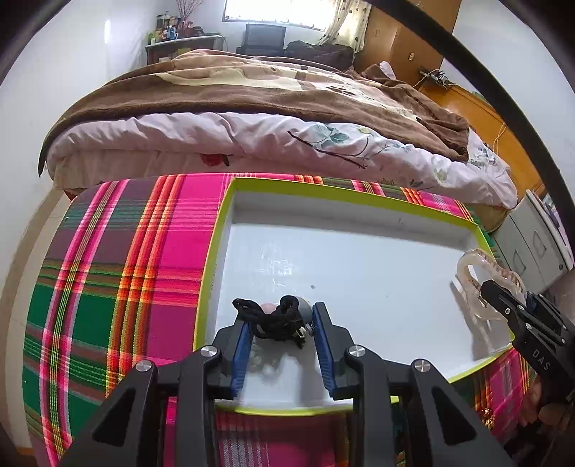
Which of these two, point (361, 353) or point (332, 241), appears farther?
point (332, 241)

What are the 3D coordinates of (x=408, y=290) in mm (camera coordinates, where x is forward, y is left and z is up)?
(159, -100, -46)

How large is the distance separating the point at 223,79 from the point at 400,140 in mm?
605

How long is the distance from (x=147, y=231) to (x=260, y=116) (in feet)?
1.26

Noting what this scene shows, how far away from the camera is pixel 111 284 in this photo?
120 millimetres

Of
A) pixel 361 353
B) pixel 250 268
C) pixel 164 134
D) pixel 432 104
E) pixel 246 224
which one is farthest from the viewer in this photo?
pixel 432 104

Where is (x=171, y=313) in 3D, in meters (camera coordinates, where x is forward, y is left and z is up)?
(0.120, 0.074, -0.050)

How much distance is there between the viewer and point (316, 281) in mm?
152

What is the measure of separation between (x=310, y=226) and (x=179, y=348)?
134mm

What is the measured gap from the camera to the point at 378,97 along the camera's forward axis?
101.1 cm

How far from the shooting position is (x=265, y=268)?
151 mm

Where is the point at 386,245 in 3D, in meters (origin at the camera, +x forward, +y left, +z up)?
(0.186, -0.089, -0.010)

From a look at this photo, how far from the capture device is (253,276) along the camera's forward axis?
0.15m

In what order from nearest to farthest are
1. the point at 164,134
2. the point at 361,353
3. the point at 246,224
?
the point at 361,353 → the point at 246,224 → the point at 164,134

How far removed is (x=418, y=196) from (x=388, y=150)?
270mm

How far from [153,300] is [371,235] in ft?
0.60

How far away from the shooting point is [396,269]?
17.1cm

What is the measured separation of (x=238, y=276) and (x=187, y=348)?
59 mm

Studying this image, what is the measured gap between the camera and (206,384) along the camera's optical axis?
5.7cm

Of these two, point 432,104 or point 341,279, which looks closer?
point 341,279

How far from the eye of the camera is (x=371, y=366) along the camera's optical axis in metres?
0.06

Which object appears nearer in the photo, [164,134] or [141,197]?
[141,197]

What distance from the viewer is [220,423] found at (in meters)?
0.08
